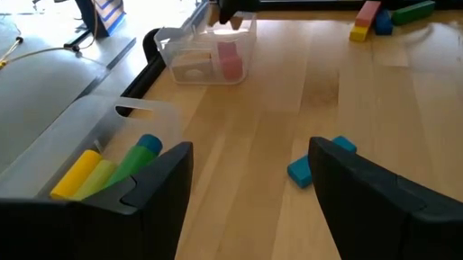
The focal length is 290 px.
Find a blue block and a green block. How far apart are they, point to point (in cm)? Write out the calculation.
Blue block: pixel (297, 169), depth ≈ 30.3 cm
Green block: pixel (413, 13), depth ≈ 49.8 cm
Gap across the image ≈ 34.2 cm
Depth gap = 49.8 − 30.3 = 19.5 cm
Total distance = √(gap across the image² + depth gap²) = √(34.2² + 19.5²) = 39.4 cm
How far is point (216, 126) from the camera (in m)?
0.389
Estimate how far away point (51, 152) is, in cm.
32.6
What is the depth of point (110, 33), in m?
2.737
